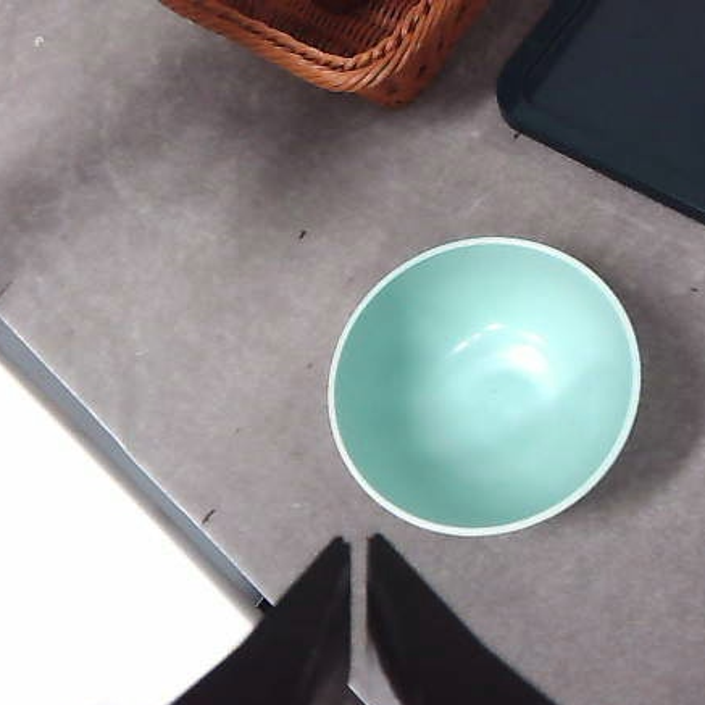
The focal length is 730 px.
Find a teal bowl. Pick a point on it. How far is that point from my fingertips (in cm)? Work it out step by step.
Where the fingertips would meet: pixel (360, 559), depth ≈ 12.3 cm
Teal bowl: pixel (483, 383), depth ≈ 33.4 cm
Ahead = object depth - fingertip depth = 33.4 - 12.3 = 21.1 cm
Right of the fingertips ≈ 5.8 cm
Down from the fingertips ≈ -3.1 cm
Distance = √(ahead² + right² + down²) = √(21.1² + 5.8² + (-3.1)²) = 22.1 cm
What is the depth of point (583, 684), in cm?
28.4
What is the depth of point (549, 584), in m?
0.300
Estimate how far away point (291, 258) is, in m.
0.396
